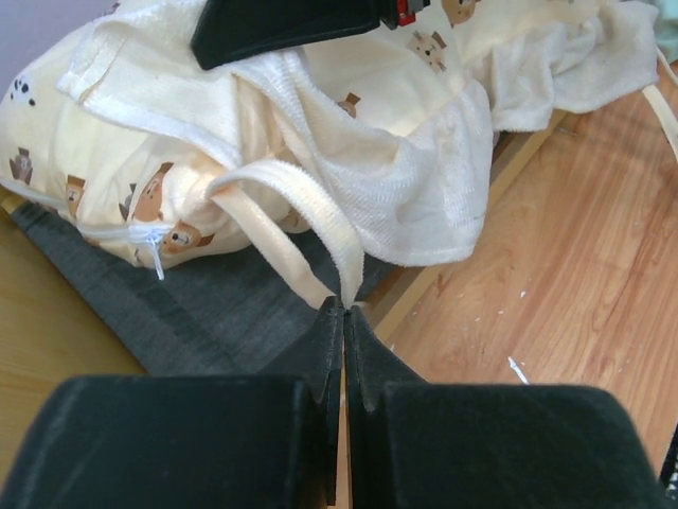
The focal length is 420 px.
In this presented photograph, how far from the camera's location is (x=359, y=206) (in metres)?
0.201

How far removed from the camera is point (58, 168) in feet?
0.955

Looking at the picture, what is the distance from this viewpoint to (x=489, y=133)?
0.278 metres

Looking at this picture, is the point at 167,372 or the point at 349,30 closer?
the point at 349,30

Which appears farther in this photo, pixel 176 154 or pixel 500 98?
pixel 500 98

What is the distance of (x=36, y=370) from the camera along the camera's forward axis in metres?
0.190

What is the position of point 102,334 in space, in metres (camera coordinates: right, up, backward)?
(-0.183, -0.057, -0.308)

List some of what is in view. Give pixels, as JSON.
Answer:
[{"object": "cream tie", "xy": [318, 228]}]

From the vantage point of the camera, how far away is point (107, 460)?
30 millimetres

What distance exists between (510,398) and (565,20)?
0.356 m

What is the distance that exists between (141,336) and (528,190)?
1.211 feet

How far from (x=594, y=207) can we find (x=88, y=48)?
40.8 centimetres

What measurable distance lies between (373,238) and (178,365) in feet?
0.597

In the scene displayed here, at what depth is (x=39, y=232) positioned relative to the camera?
0.363m

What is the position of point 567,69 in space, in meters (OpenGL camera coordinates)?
(0.173, 0.147, -0.318)

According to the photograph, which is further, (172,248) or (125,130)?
(125,130)

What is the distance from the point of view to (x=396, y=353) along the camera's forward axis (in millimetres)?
360

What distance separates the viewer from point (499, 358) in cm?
34.5
